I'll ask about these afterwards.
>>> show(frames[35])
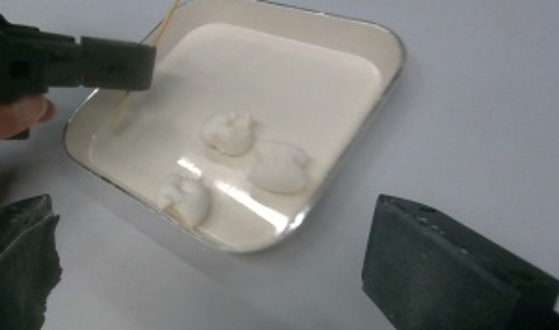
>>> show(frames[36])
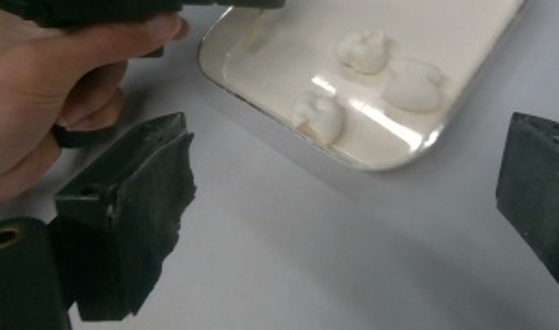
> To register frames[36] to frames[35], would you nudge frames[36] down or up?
down
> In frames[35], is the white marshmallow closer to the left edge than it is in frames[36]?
yes
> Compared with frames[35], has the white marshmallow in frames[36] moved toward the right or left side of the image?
right
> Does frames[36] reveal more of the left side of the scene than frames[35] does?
yes
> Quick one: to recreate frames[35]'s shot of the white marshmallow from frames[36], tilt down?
no
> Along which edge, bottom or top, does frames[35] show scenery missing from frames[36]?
top
